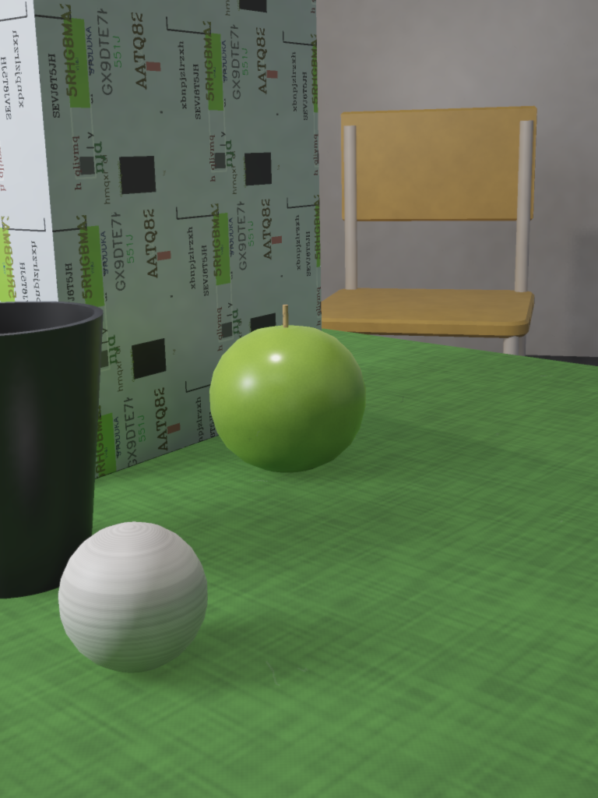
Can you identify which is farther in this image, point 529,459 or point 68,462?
point 529,459

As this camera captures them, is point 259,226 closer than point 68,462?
No

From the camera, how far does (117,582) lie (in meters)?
0.27

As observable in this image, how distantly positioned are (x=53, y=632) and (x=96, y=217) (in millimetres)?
198

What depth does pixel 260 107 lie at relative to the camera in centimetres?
51.2

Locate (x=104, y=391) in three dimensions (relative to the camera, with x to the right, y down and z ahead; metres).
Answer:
(-0.089, -0.003, 0.453)

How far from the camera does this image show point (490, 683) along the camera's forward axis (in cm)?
27.7

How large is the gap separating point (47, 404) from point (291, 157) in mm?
267

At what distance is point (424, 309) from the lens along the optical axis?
195.4 cm

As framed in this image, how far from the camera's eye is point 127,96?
440 mm

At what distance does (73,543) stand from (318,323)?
0.875 feet

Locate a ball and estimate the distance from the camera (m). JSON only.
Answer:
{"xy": [133, 597], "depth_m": 0.266}

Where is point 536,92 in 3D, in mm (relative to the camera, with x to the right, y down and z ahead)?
(836, -1080, 3480)

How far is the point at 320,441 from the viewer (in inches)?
17.05

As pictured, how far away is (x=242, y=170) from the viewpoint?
0.51 metres

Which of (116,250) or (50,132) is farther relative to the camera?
(116,250)

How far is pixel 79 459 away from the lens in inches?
13.29

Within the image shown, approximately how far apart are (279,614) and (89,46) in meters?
0.26
